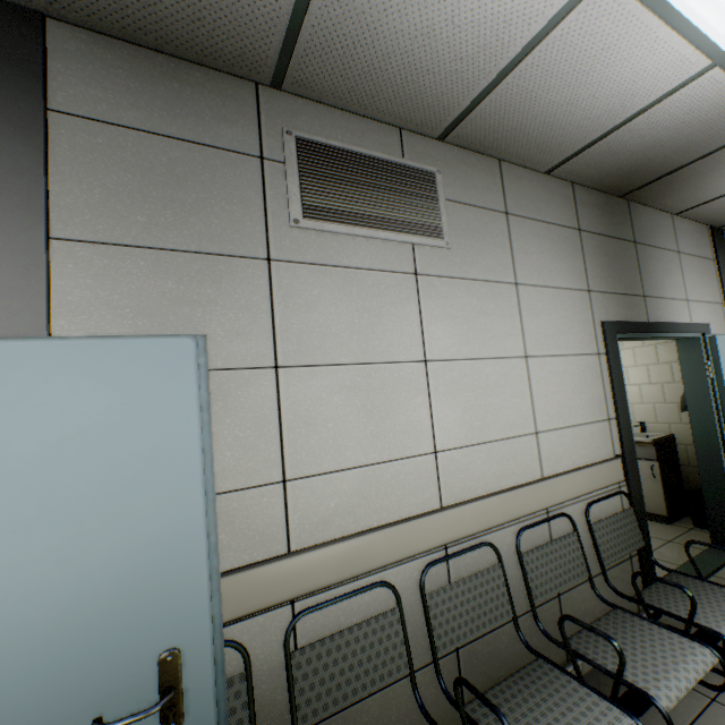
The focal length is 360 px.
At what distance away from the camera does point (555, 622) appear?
2168mm

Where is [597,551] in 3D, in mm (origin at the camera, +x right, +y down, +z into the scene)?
(1477, 1185, 2277)

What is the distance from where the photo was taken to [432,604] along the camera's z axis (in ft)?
5.59

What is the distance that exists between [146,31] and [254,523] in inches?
78.4

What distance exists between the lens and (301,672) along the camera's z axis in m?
1.40

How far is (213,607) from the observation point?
1.22 meters

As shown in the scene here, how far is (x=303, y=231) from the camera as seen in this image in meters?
1.73

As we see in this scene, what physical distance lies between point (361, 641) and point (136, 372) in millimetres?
1398

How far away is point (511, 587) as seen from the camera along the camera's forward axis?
6.70 ft

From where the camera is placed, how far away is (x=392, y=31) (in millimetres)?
1513

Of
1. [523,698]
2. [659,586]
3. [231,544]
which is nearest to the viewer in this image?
[231,544]

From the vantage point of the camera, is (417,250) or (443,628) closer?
(443,628)

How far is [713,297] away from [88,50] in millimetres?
5384

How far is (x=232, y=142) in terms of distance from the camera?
1.62 metres

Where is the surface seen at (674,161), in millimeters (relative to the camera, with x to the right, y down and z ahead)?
(2302, -1483, 2674)

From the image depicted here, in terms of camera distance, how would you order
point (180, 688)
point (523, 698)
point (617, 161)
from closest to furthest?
1. point (180, 688)
2. point (523, 698)
3. point (617, 161)

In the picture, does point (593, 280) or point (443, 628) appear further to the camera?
point (593, 280)

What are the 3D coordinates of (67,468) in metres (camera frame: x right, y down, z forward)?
(-0.87, 0.31, 1.07)

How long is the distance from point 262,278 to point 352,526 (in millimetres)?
1191

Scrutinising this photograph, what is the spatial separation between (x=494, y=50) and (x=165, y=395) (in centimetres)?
202

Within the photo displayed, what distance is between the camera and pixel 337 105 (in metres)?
1.87

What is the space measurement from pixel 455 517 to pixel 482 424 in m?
0.54

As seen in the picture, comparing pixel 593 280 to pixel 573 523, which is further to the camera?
pixel 593 280
